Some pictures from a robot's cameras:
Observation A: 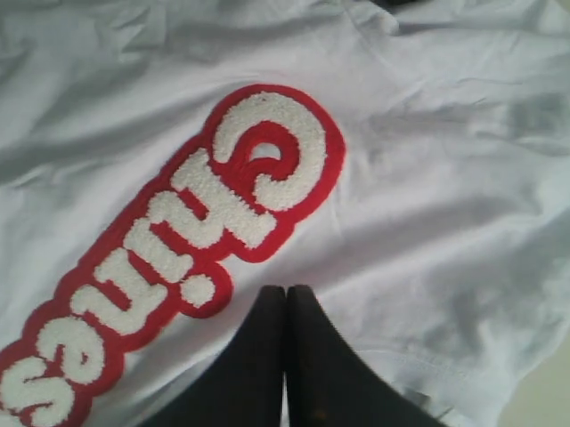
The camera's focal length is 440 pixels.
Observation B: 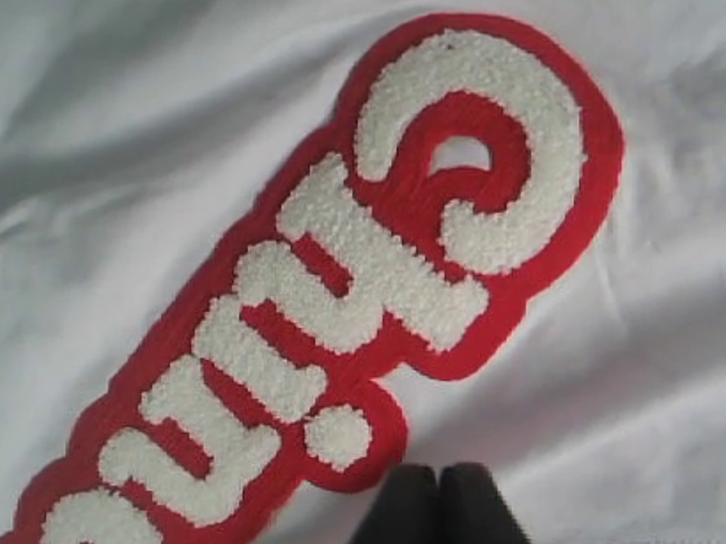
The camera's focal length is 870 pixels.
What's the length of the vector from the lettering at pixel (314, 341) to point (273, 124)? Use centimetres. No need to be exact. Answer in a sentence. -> The lettering at pixel (314, 341) and point (273, 124) are 6 centimetres apart.
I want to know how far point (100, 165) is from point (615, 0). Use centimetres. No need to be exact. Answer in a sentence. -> The actual distance between point (100, 165) and point (615, 0) is close to 16 centimetres.
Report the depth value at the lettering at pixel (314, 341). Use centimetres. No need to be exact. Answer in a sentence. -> In camera coordinates, the lettering at pixel (314, 341) has a depth of 26 centimetres.
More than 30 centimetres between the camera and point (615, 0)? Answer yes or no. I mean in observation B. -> No
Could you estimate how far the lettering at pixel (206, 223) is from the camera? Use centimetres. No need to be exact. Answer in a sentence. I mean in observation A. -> The depth of the lettering at pixel (206, 223) is 25 centimetres.
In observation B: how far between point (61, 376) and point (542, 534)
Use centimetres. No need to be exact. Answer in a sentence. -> The distance from point (61, 376) to point (542, 534) is 15 centimetres.
